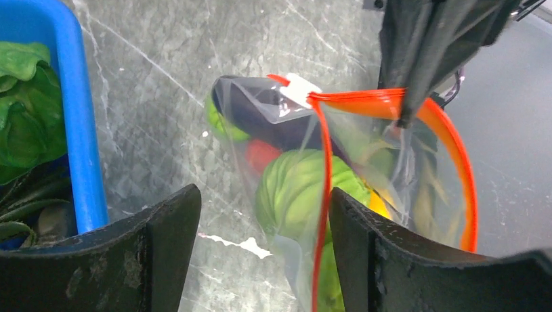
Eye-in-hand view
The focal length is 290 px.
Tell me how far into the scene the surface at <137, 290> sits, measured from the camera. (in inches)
Approx. 3.2 in.
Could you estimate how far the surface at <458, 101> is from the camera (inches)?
Approx. 19.8 in.
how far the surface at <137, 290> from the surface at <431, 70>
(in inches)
Approx. 5.2 in.
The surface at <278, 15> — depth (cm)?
Approx. 45.6 cm.
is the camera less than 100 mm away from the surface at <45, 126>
No.
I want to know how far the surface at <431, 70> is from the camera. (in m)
Approx. 0.120 m.
